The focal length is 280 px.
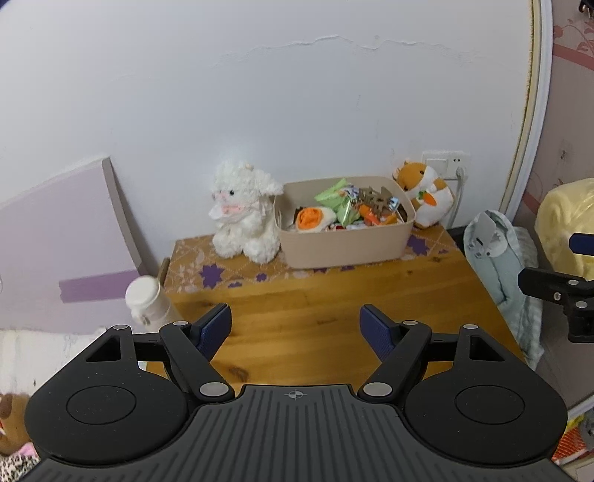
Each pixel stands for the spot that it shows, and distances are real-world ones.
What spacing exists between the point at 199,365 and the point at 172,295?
604 millimetres

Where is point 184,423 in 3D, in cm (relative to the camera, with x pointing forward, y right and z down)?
(4.9, -2.5, 3.9)

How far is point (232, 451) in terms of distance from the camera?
0.138 ft

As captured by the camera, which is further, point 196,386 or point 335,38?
point 335,38

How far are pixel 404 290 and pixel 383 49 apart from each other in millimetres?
540

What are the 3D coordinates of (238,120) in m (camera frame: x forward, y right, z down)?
(0.562, -0.131, -0.277)

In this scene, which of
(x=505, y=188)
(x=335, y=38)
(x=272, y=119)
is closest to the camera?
(x=335, y=38)

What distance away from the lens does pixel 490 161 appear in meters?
0.710

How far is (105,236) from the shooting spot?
60.3 centimetres

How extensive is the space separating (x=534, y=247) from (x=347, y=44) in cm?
81.0

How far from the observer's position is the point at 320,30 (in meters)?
0.446

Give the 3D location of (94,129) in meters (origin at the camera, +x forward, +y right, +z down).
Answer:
(0.492, -0.485, -0.279)

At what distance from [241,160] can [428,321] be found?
546 millimetres

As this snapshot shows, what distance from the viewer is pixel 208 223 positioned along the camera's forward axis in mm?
734

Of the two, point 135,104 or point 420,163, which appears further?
point 420,163

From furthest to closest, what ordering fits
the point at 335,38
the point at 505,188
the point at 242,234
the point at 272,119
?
the point at 505,188 → the point at 242,234 → the point at 272,119 → the point at 335,38

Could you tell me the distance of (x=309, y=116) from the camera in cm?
57.9

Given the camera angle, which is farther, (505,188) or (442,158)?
(505,188)

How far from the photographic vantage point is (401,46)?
47.6cm

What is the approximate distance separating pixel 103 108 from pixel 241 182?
391 millimetres

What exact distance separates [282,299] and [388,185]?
39.5 cm

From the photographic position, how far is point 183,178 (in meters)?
0.633

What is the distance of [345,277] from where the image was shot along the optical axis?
0.615 m
